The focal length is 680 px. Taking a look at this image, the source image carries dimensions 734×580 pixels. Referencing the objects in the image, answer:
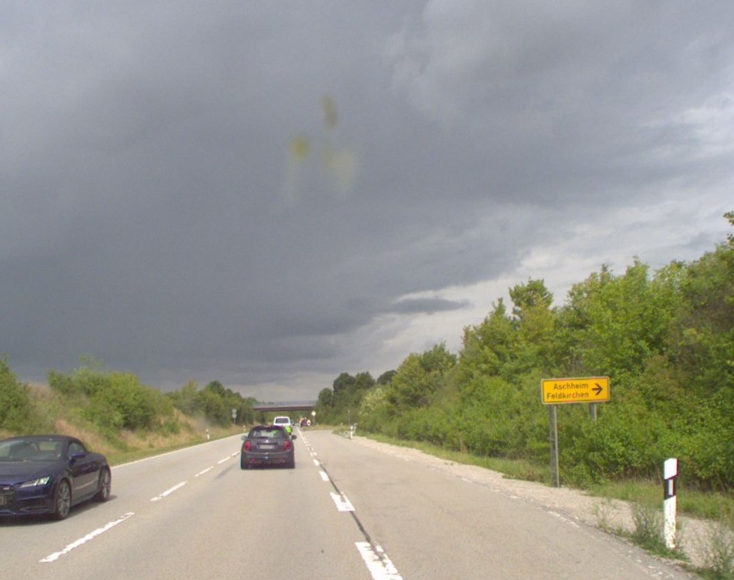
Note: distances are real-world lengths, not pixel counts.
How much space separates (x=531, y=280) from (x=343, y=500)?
2727 cm

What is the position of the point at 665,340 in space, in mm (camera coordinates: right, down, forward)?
(7927, 1453, 18976)

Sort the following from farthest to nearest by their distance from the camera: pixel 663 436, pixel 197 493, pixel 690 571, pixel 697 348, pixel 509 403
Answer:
pixel 509 403 → pixel 697 348 → pixel 663 436 → pixel 197 493 → pixel 690 571

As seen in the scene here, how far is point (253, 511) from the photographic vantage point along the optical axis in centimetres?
1096

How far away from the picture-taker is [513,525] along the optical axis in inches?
367

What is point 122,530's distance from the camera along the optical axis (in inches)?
362

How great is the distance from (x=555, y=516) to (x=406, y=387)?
152 ft

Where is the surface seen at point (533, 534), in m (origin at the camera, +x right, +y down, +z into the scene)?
(2.12, 3.11, 8.51)

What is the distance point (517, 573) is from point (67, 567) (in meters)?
4.72

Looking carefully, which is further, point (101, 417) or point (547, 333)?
point (101, 417)

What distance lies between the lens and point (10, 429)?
2689cm

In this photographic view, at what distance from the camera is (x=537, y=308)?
34.0m

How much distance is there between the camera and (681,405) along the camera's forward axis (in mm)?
17221

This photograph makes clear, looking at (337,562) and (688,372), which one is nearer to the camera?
(337,562)

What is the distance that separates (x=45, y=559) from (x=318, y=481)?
9969 mm

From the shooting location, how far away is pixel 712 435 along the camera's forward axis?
1371 centimetres

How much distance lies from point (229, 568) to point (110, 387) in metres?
48.1

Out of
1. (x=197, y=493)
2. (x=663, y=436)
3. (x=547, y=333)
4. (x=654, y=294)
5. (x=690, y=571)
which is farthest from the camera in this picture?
(x=547, y=333)

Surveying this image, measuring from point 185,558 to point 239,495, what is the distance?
6.79m

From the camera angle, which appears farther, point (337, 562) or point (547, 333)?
point (547, 333)

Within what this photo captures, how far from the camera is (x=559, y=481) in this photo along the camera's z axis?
16.9 metres

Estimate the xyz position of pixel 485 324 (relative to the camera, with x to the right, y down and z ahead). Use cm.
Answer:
(737, 234, 4428)

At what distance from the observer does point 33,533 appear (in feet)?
29.3
